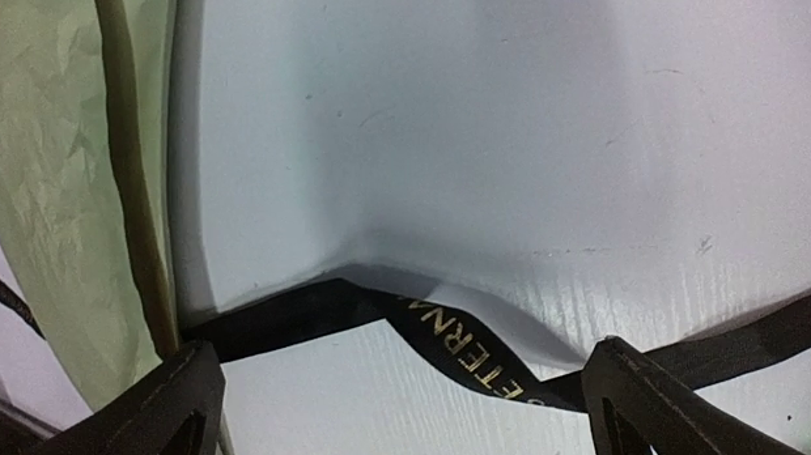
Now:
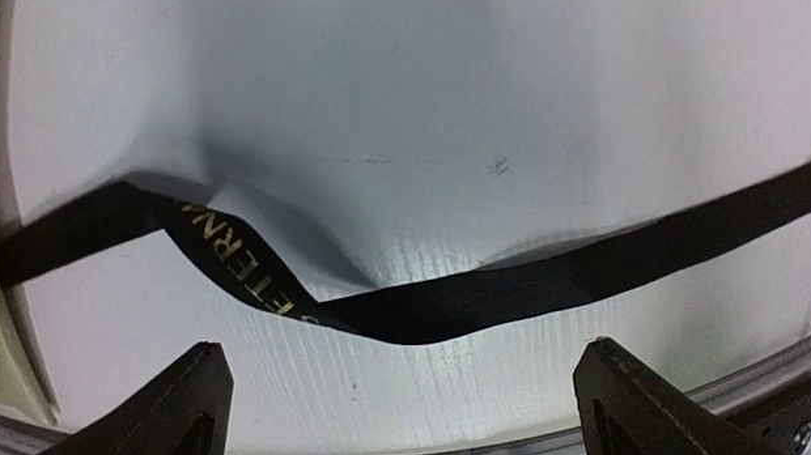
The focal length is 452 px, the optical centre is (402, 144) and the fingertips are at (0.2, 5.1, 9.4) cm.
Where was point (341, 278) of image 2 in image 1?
[557, 358]
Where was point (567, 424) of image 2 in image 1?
out of view
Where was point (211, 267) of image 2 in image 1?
[440, 359]
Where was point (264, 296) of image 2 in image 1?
[494, 383]
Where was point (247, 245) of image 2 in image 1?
[478, 338]
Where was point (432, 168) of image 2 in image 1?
[645, 251]
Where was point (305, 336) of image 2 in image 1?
[521, 414]
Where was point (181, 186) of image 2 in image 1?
[396, 281]
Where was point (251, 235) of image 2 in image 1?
[480, 329]
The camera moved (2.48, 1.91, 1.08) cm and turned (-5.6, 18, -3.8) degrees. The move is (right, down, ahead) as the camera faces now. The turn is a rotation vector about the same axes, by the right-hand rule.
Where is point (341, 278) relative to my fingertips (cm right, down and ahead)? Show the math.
Match in image 1: (557, 358)
Lens distortion: too large to triangulate
Estimated depth ≈ 15.8 cm
Right of the camera = (x − centre x) × depth ÷ focal length = (341 − 402) × 15.8 ÷ 452 = -2.1 cm
Down from the camera = (y − centre y) × depth ÷ focal length = (278 − 144) × 15.8 ÷ 452 = 4.7 cm
From the fingertips = (right, down, depth) − fingertips = (-2.1, 4.7, 15.8) − (0.2, 5.1, 9.4) = (-2.3, -0.4, 6.4) cm
Between the fingers? no
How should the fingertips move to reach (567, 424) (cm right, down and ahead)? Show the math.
Match in image 1: out of view, so can't triangulate
Estimated depth ≈ 16.9 cm
Right of the camera ≈ 7.5 cm
Down from the camera ≈ 12.7 cm
From the fingertips = (right, down, depth) − fingertips = (7.5, 12.7, 16.9) − (0.2, 5.1, 9.4) = (7.3, 7.6, 7.5) cm
Between the fingers? no
